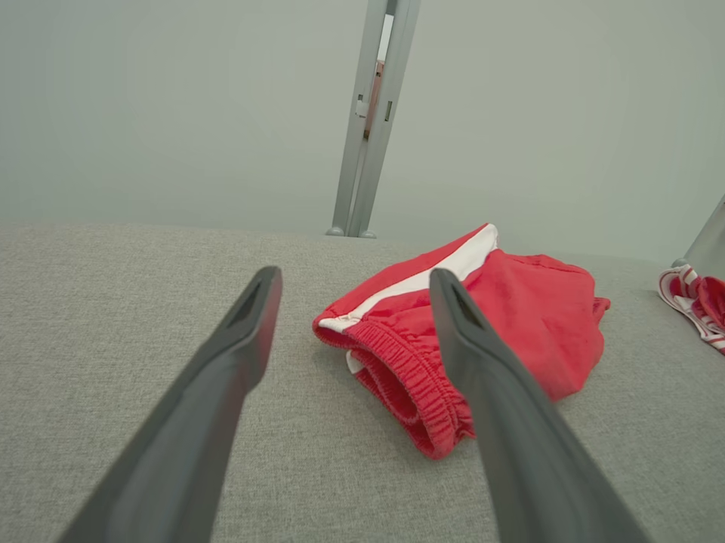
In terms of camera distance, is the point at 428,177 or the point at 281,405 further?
the point at 428,177

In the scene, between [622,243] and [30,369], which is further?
[622,243]

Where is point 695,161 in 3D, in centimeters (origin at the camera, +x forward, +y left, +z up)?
(87.5, -79.4, 26.2)

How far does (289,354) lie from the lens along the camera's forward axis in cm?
25.9

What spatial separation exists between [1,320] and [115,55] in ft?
1.625

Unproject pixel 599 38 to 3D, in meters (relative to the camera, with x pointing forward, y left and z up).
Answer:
(0.674, -0.442, 0.435)

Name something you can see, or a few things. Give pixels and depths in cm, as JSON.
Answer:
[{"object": "garment", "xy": [525, 317], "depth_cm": 28.9}]

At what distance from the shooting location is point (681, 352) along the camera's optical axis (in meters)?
0.369

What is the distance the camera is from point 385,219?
784 mm

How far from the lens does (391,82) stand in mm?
640

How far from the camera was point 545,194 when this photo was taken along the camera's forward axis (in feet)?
2.738

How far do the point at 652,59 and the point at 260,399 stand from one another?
37.36 inches

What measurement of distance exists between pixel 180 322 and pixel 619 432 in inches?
12.72

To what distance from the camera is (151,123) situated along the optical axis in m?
0.592

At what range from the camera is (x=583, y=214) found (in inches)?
34.96

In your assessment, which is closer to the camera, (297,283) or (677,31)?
(297,283)

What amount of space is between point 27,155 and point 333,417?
0.712 metres

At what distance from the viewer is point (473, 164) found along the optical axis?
2.484 ft
